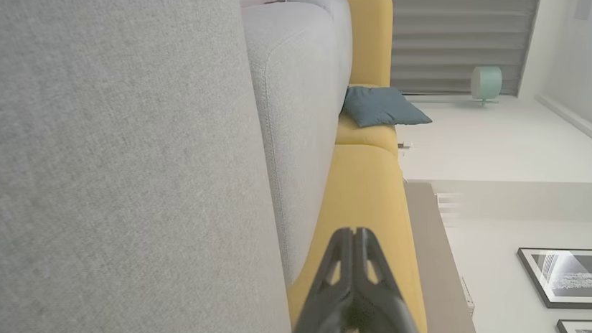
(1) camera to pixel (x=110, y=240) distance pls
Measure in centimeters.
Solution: 18.6 centimeters
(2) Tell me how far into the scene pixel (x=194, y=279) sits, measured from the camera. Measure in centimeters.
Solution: 25.7 centimeters
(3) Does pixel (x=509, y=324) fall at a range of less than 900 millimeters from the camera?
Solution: No
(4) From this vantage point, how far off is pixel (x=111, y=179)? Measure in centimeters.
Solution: 18.8 centimeters
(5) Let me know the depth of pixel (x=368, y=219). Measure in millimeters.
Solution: 1154 millimeters
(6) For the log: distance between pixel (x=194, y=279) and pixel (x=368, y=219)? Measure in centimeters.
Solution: 95.6 centimeters
